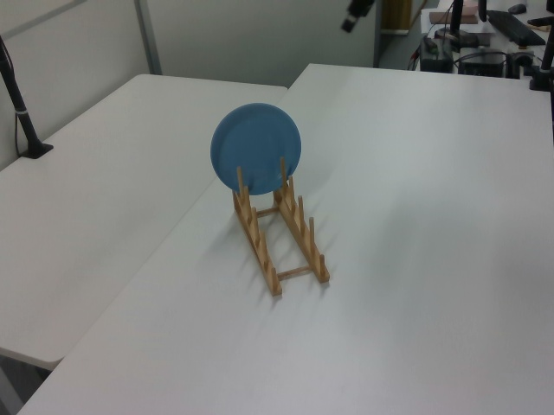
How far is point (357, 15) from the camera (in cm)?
96.0
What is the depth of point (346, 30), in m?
1.013
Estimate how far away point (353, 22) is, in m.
0.998
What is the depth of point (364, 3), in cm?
94.4
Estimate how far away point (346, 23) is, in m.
0.997
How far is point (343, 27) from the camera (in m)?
1.006
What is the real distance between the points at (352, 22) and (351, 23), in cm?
0.5
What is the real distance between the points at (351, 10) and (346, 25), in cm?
4.3
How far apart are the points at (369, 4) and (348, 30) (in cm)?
6.0
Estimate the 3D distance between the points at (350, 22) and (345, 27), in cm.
1.4
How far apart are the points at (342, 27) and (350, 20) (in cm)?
2.2
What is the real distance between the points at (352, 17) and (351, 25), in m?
0.019
